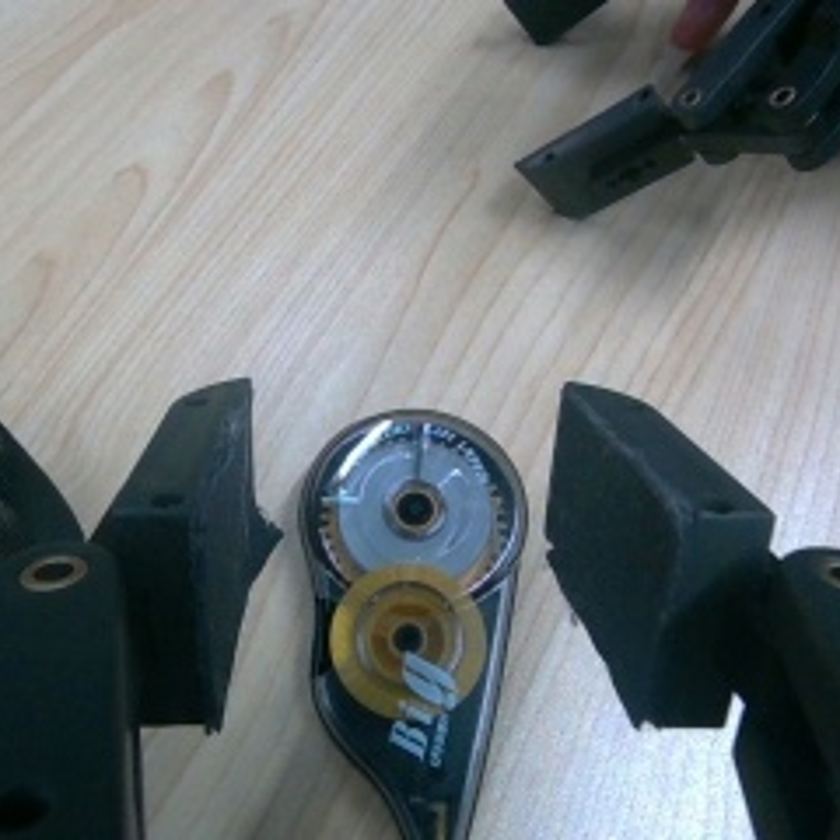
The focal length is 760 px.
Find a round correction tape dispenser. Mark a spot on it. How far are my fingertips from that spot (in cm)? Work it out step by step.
Where the fingertips would meet: pixel (400, 471), depth: about 11.4 cm
Round correction tape dispenser: pixel (411, 498), depth: about 16.5 cm
Ahead = object depth - fingertip depth = 16.5 - 11.4 = 5.1 cm
Right of the fingertips: about 0.7 cm
Down from the fingertips: about 0.9 cm
Total distance = sqrt(ahead^2 + right^2 + down^2) = sqrt(5.1^2 + 0.7^2 + 0.9^2) = 5.2 cm
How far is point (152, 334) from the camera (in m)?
0.206
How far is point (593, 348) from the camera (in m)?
0.198
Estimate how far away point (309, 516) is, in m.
0.166
